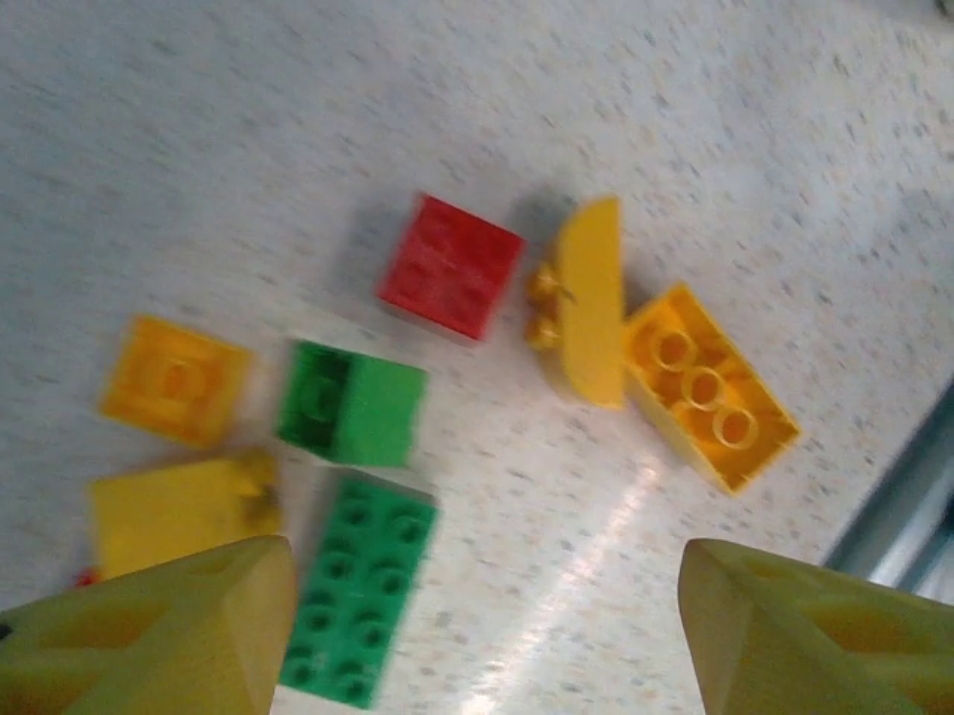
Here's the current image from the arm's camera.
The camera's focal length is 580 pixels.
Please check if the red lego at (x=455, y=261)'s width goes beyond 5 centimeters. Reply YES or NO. NO
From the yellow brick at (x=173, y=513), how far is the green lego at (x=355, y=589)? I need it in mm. Best guess: 55 millimeters.
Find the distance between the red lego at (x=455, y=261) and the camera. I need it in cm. Approximately 15.9 centimeters.
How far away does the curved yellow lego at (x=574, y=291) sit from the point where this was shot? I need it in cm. Roughly 16.9 centimeters.
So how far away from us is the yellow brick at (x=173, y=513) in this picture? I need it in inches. 6.1 inches.
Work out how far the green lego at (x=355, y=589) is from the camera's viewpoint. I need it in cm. I'd estimate 17.1 centimeters.
